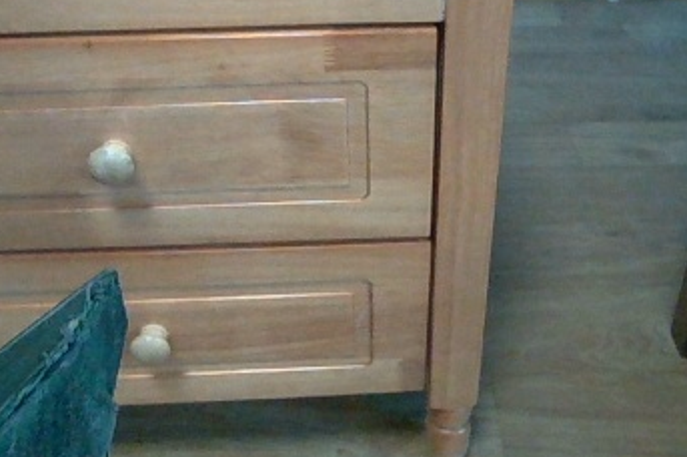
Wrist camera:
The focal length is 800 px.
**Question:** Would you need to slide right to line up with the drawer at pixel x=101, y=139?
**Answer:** Nope.

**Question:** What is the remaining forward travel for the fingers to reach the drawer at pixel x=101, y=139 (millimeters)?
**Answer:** About 314 mm along the axis.

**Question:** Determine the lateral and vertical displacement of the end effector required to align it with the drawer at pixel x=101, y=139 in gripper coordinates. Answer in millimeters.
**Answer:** Go 166 mm to the left and 174 mm down.

